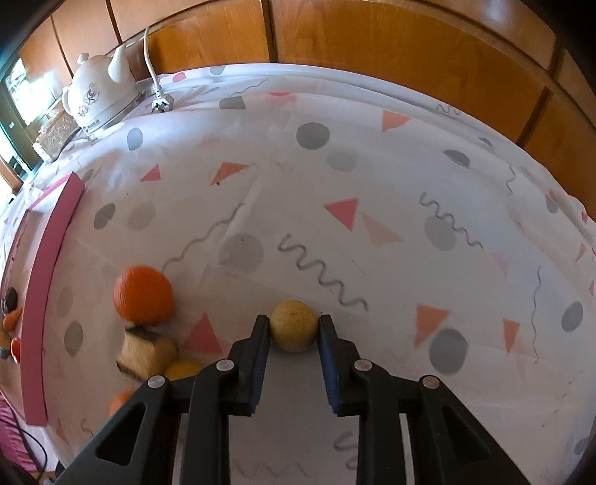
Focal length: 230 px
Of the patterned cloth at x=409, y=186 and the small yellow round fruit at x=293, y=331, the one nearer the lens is the small yellow round fruit.
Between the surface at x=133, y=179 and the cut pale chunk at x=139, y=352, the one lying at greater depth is the surface at x=133, y=179.
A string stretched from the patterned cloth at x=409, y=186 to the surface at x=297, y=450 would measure twenty centimetres.
